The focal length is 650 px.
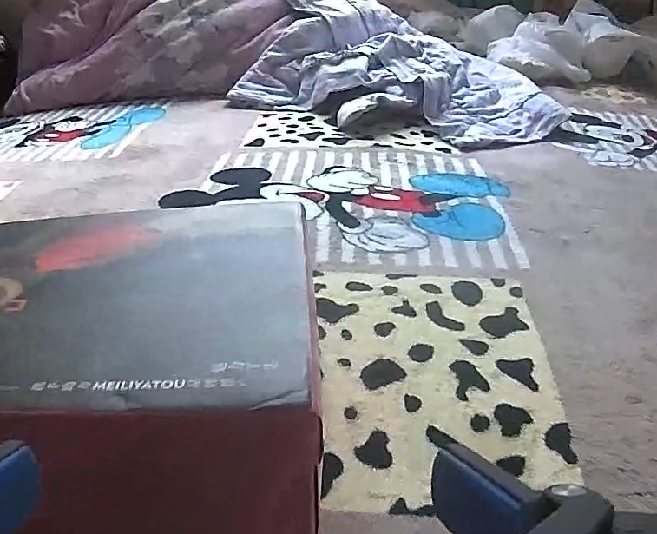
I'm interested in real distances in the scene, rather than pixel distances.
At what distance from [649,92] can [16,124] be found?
1.23 metres

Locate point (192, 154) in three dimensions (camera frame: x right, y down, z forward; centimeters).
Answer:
(-18.2, -15.4, 85.3)

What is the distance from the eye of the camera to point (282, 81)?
3.519 ft

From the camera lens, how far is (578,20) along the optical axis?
1297 mm

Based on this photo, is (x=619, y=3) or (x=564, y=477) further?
(x=619, y=3)

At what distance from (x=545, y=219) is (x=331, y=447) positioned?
393 millimetres

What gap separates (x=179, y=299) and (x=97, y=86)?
0.92m

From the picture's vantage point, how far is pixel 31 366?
0.895 ft

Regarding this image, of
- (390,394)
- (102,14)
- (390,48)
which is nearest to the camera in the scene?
(390,394)

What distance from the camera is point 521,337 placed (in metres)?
0.48

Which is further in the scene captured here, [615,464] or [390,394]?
[390,394]

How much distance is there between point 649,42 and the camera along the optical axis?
1.18 metres

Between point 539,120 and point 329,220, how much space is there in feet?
1.47

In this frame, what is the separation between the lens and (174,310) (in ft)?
1.03

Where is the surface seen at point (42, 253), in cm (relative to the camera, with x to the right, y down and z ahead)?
(-17.6, -0.9, 37.2)

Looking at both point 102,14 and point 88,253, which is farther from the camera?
point 102,14

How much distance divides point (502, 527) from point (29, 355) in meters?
0.25

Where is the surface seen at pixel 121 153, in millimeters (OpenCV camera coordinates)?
(-290, -164, 874)

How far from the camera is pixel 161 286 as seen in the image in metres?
0.33

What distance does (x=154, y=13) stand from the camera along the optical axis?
110.9 cm

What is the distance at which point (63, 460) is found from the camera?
0.830 feet

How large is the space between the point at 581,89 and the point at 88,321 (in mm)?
1119

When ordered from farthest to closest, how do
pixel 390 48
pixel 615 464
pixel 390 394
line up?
pixel 390 48, pixel 390 394, pixel 615 464
